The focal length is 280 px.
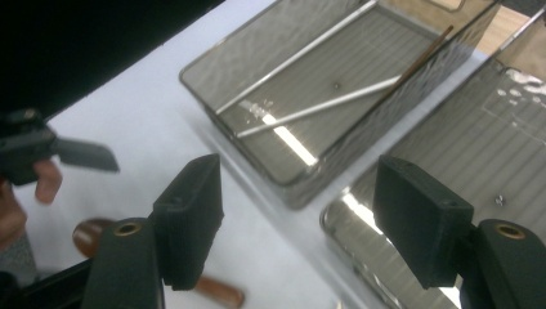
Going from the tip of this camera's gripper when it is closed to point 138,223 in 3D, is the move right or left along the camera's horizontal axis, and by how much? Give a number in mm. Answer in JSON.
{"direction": "left", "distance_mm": 41}

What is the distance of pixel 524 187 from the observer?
0.23m

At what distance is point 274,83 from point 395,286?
23.6 centimetres

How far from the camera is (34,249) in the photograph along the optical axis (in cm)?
29.2

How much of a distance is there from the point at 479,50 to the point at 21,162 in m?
0.41

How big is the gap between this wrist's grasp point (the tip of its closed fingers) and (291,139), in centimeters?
18.0

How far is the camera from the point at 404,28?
326mm

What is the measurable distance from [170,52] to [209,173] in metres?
0.36

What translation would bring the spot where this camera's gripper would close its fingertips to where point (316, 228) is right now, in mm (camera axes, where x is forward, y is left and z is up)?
(138, -30, -60)

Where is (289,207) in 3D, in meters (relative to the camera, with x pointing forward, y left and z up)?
(0.262, -0.015, -0.050)

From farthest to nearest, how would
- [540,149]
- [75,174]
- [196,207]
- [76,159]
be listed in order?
[75,174], [540,149], [76,159], [196,207]

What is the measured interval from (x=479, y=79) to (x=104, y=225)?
0.36 m

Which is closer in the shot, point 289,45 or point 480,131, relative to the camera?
point 480,131

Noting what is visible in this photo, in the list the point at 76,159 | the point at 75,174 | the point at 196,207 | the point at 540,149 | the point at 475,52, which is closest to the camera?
the point at 196,207

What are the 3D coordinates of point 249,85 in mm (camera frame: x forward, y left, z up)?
(325, 27, 80)

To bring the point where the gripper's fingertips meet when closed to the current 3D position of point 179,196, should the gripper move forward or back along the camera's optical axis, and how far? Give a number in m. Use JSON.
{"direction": "back", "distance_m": 0.042}

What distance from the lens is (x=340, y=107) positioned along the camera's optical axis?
0.974 ft

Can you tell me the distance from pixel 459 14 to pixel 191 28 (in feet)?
1.08

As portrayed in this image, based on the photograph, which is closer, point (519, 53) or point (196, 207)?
point (196, 207)

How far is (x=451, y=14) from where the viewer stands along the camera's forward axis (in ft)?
0.96

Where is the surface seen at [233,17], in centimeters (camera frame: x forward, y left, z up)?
(39.3, 5.5, 19.4)

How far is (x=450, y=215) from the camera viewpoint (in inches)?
2.56

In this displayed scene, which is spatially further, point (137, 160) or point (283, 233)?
point (137, 160)

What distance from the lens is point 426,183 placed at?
0.08 meters

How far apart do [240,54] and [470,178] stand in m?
0.25

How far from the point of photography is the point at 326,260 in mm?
237

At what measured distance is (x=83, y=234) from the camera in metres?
0.27
